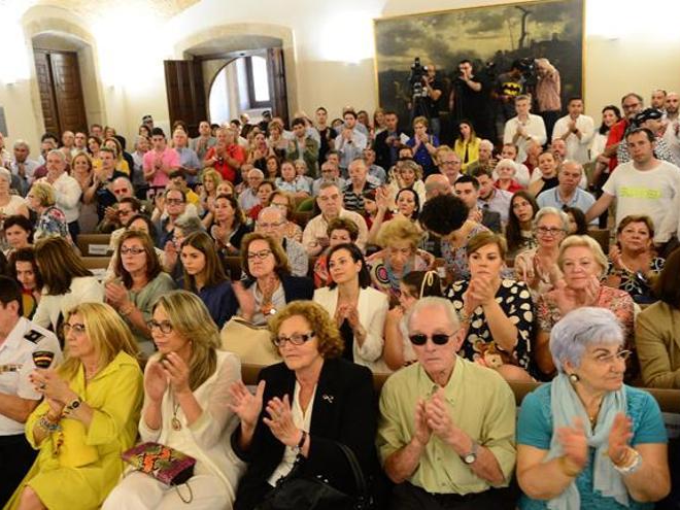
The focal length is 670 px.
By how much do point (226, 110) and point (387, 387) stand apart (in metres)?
18.2

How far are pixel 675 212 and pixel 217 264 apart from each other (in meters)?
3.15

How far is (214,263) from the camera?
4136mm

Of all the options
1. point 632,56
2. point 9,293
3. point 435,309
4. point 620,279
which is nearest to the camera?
point 435,309

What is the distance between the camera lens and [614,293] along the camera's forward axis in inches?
131

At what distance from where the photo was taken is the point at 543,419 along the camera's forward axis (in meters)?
2.33

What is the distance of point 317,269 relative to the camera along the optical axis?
14.8ft

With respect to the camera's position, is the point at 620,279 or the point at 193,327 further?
the point at 620,279

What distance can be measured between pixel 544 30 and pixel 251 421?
10.9 m

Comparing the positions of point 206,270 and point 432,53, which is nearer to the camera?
point 206,270

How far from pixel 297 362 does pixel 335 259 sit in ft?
3.26

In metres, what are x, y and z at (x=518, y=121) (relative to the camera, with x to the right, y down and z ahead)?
(2.40, -1.80, 9.19)

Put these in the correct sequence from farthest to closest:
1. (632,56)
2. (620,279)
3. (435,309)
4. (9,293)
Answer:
1. (632,56)
2. (620,279)
3. (9,293)
4. (435,309)

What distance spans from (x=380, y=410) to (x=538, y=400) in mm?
617

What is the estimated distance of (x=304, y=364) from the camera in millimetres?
2678

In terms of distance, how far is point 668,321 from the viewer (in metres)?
2.97

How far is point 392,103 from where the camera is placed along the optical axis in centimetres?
1288

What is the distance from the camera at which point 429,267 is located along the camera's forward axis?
4294 millimetres

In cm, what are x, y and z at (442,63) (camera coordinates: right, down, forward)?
(186, -349, 1235)

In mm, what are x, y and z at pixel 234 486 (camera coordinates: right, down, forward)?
(-440, 966, 2779)

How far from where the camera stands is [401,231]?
166 inches

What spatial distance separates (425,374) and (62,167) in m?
5.76

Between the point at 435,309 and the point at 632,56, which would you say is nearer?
the point at 435,309
